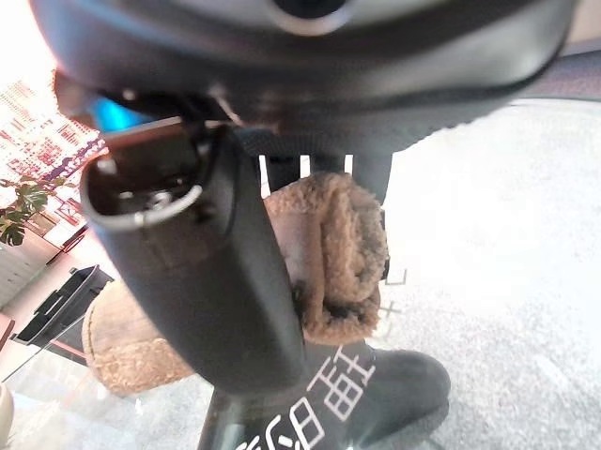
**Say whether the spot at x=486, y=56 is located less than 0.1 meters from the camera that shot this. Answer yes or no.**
Yes.

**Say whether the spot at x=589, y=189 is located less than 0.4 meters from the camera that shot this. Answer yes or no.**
No.

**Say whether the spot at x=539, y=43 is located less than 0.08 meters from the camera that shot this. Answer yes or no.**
Yes.

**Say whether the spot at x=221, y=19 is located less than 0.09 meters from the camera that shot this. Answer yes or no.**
Yes.

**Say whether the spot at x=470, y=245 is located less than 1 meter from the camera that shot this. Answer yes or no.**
Yes.

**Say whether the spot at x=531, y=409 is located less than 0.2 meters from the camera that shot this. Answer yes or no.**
No.

